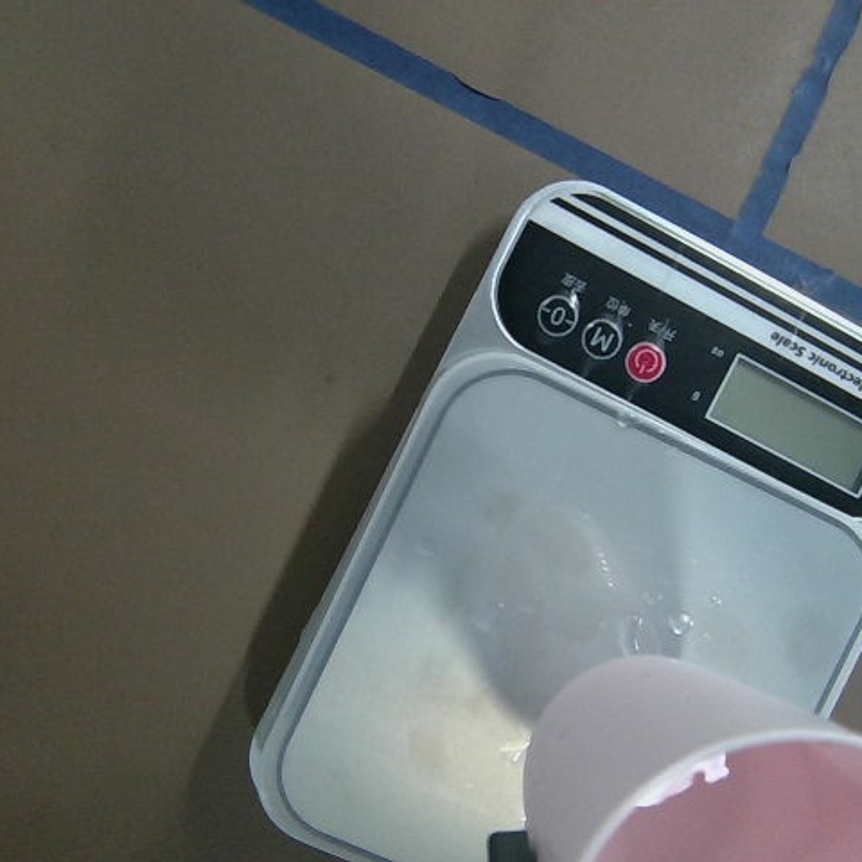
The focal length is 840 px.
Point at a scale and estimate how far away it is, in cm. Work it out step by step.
Location: (659, 457)
Endpoints: (383, 479), (832, 706)
Size in the image = sqrt((832 - 383)^2 + (706 - 479)^2) = 503 px
Physical size ≈ 14.5 cm
Depth = focal length * physical size / size in the image = 840 * 14.5 / 503 = 24.2 cm
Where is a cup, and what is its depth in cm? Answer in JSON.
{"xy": [659, 762], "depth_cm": 15.9}
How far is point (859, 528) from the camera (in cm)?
23.8
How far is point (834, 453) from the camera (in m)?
0.25
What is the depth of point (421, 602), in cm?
23.0
